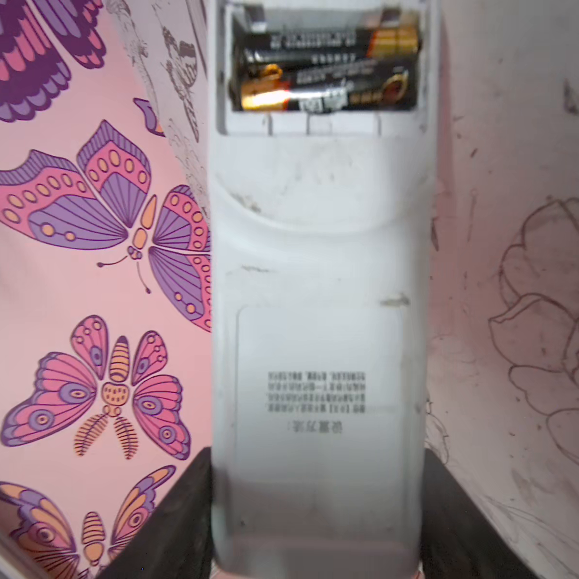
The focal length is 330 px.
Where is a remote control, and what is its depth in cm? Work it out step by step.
Pixel: (316, 251)
Edges: (216, 289), (427, 289)
Size in pixels = 427 - 216 = 211 px
Actual size ≈ 5.2 cm
Distance from the camera = focal length * actual size / size in pixels = 330 * 5.2 / 211 = 8.1 cm
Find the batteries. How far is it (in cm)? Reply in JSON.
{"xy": [323, 65], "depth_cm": 7.9}
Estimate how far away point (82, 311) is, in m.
0.419
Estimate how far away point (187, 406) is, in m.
0.502
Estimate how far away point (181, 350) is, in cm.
48.5
